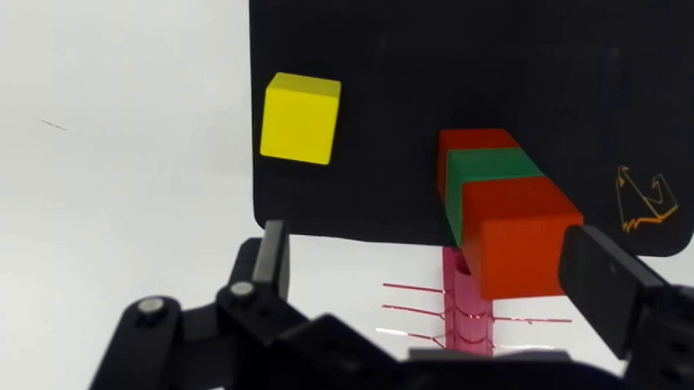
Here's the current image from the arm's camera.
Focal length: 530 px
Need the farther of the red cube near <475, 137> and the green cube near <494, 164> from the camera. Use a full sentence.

Between the red cube near <475, 137> and the green cube near <494, 164>, the more distant from the lens is the red cube.

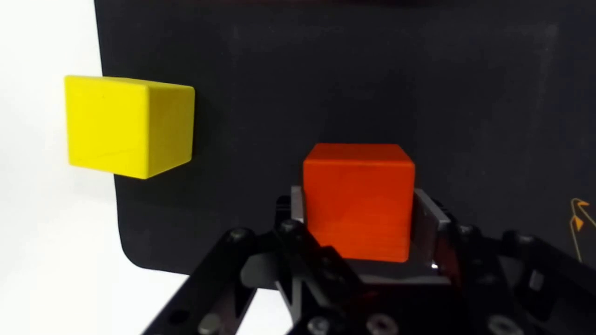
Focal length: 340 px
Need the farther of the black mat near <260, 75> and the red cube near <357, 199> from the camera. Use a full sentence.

Between the black mat near <260, 75> and the red cube near <357, 199>, the more distant from the lens is the black mat.

